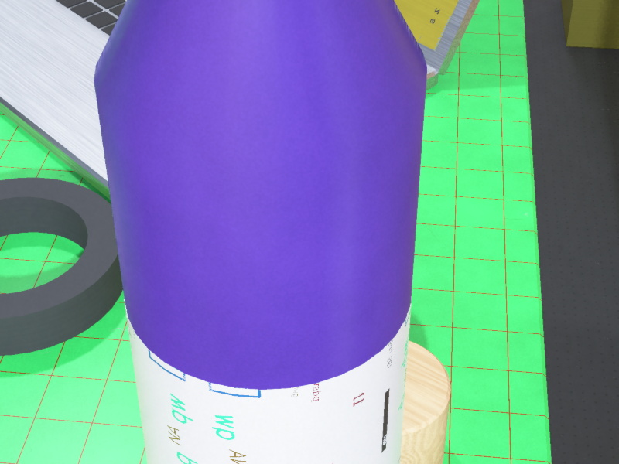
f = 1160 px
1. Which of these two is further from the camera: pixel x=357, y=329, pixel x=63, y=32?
pixel x=63, y=32
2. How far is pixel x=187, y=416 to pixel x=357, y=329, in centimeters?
about 5.9 centimeters
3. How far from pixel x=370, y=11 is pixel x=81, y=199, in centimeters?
about 35.3 centimeters
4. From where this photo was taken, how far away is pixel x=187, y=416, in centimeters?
about 33.9 centimeters
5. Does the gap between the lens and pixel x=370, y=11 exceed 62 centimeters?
no
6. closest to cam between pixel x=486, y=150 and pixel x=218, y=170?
pixel x=218, y=170
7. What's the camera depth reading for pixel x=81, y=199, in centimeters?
about 60.6 centimeters
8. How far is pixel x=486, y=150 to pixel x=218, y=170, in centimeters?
about 42.5 centimeters
